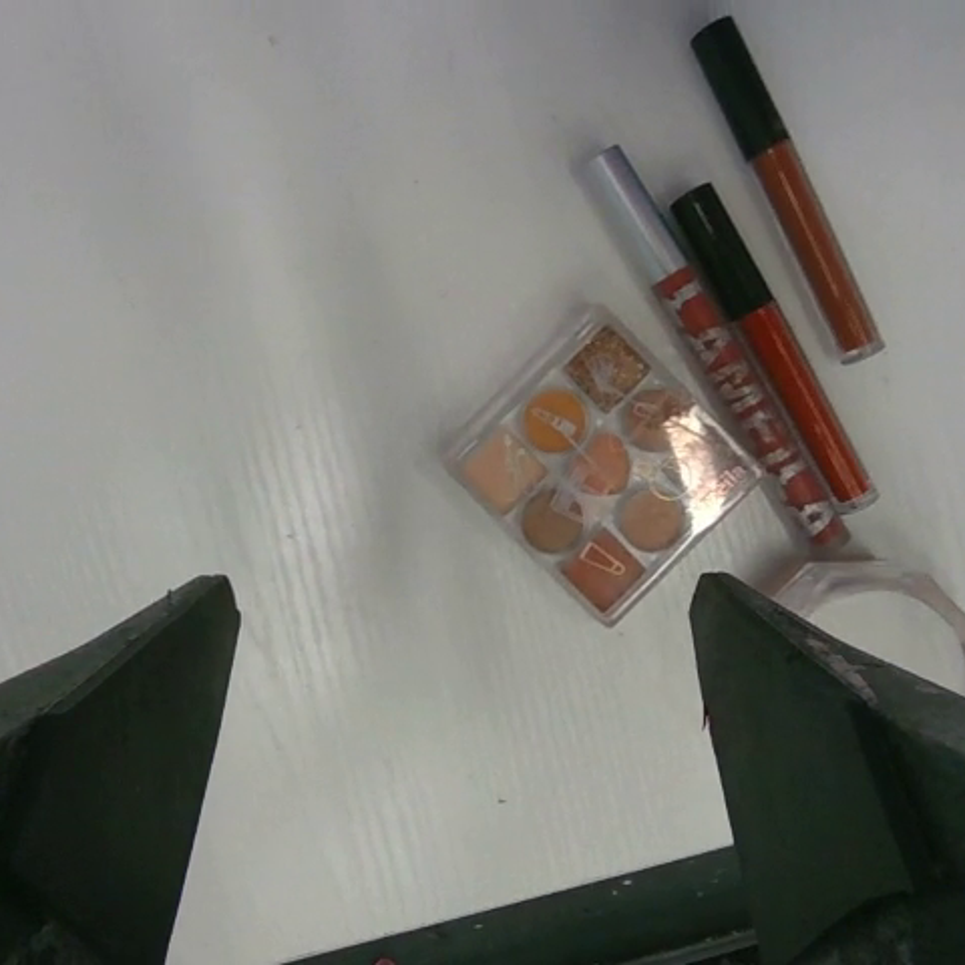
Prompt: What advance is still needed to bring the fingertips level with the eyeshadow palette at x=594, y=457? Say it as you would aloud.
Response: Eighty-six millimetres

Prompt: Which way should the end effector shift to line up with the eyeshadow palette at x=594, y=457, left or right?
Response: Right

